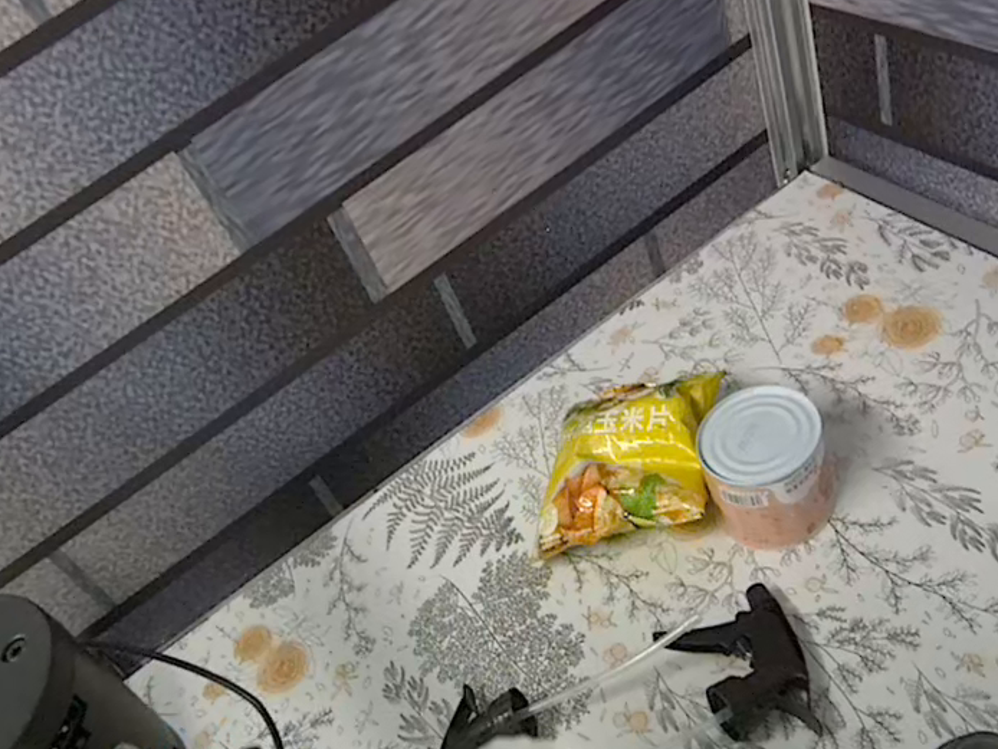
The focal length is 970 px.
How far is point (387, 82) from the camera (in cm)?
67.0
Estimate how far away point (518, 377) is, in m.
0.859
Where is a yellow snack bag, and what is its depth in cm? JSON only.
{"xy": [627, 479], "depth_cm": 62.0}
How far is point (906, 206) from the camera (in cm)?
74.5
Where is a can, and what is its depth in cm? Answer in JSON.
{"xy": [761, 436], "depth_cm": 57.6}
